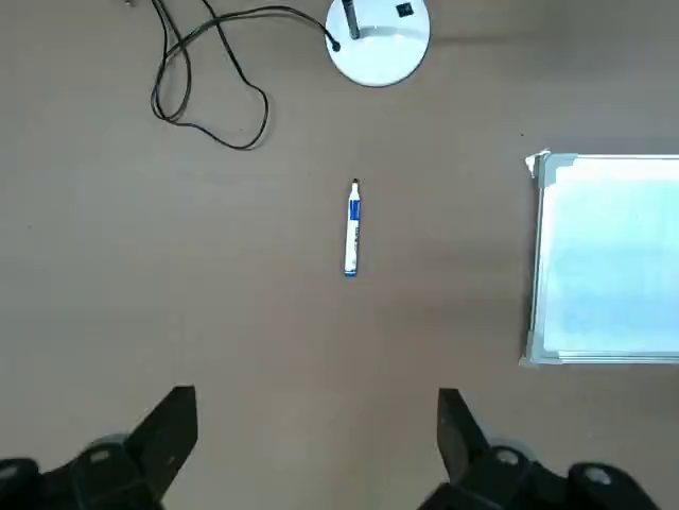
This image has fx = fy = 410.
1. How far must I push the gripper forward so the fingertips line up with the marker at 354,199 in cm?
43.5 cm
2. How far to the left or right of where the gripper is pointing is the marker at 354,199 in cm?
Right by 2.0 cm
